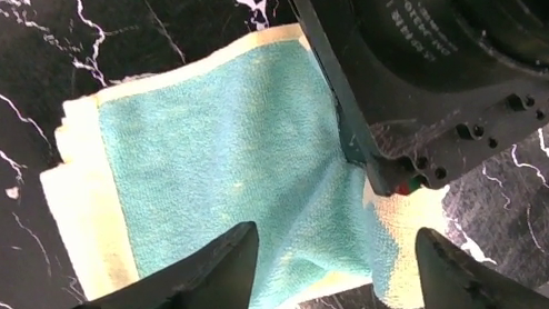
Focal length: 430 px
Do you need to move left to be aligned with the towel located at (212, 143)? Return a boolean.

True

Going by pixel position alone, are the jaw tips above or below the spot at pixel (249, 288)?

Above

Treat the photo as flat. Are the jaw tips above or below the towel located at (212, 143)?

Below

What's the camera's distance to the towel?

21.0 cm

